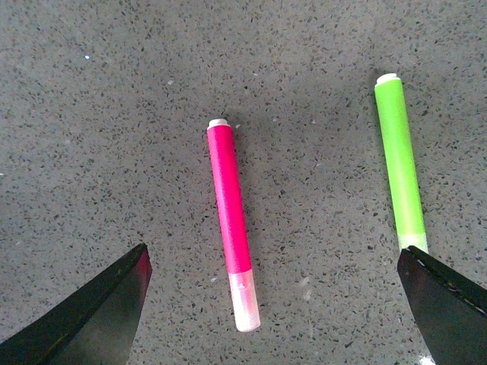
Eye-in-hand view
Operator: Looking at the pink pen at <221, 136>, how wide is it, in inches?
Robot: Somewhere near 0.6 in.
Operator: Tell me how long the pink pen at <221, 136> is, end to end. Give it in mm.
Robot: Roughly 130 mm at its longest.
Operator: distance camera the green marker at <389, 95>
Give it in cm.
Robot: 17.5 cm.
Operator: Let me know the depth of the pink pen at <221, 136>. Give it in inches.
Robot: 7.3 in, roughly.
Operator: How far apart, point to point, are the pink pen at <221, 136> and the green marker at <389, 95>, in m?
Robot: roughly 0.102 m
